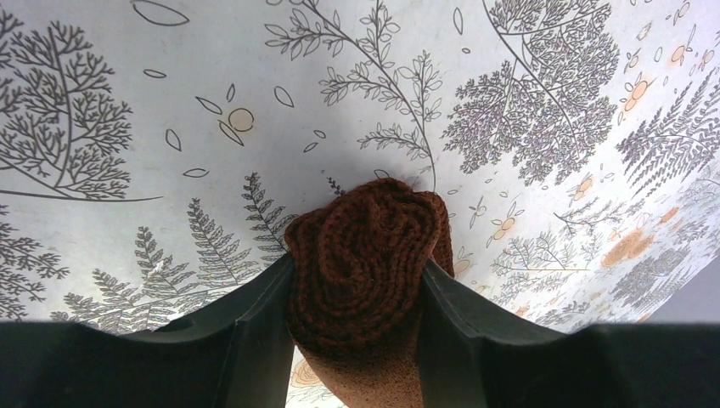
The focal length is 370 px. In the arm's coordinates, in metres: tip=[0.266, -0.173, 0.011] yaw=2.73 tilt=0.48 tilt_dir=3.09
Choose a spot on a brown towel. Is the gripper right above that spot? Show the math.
Brown towel: pixel (363, 242)
Where the gripper would land: (355, 255)
Offset right in the image ≈ -0.001 m
Offset up in the image ≈ 0.016 m
Image right, in the arm's axes = (cos(yaw), sin(yaw)) = (cos(2.73), sin(2.73)) = (-0.916, 0.400)
Image up, in the arm's axes = (-sin(yaw), cos(yaw)) = (-0.400, -0.916)
Move = offset right × image right + offset up × image up = -0.001 × (-0.916, 0.400) + 0.016 × (-0.400, -0.916) = (-0.005, -0.015) m
Target = tip + move = (0.266, -0.173) + (-0.005, -0.015) = (0.261, -0.188) m
Length of the move = √((-0.005)² + (-0.015)²) = 0.016 m
Lined up (within 0.02 m)? 0.016 < 0.02, so yes
